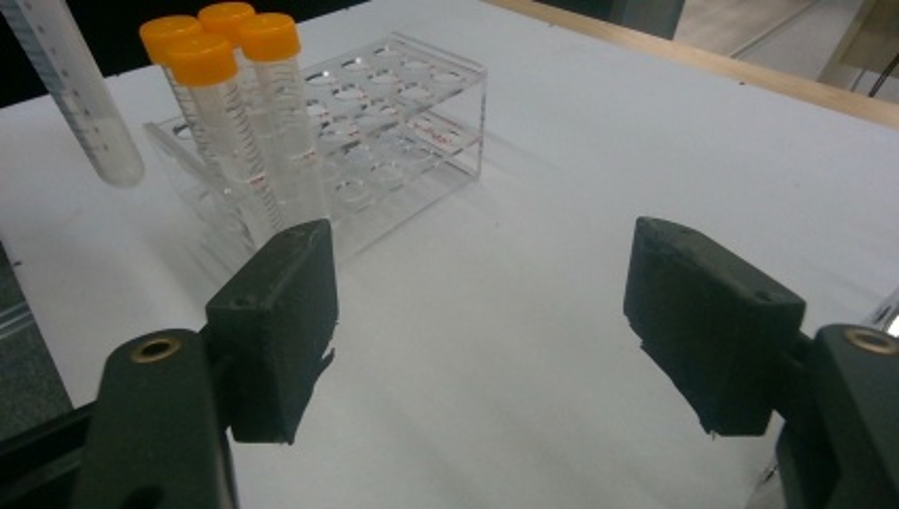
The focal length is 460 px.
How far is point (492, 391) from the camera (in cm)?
19.5
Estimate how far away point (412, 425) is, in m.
0.185
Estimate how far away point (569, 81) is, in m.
0.398
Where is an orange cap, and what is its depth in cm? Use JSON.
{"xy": [270, 37], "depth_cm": 16.2}
